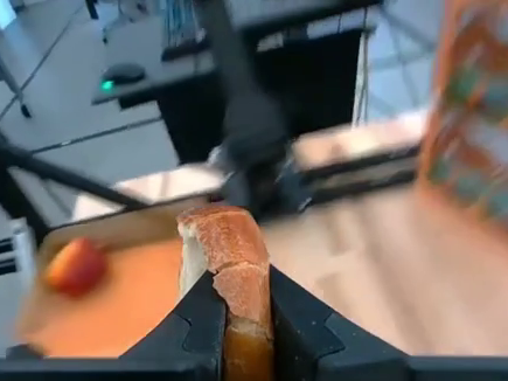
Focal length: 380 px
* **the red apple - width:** 8.3 centimeters.
